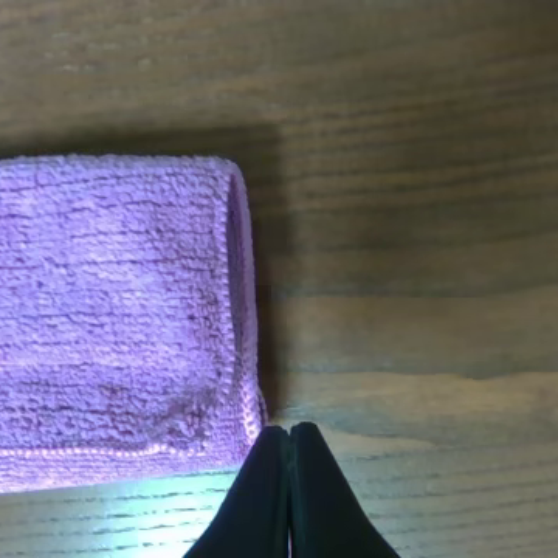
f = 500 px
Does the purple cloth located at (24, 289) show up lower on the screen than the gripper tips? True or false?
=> False.
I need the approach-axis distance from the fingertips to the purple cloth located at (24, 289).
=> The purple cloth: 6.2cm.
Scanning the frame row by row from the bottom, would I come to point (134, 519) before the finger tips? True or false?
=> True.
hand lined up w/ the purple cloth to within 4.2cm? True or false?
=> false
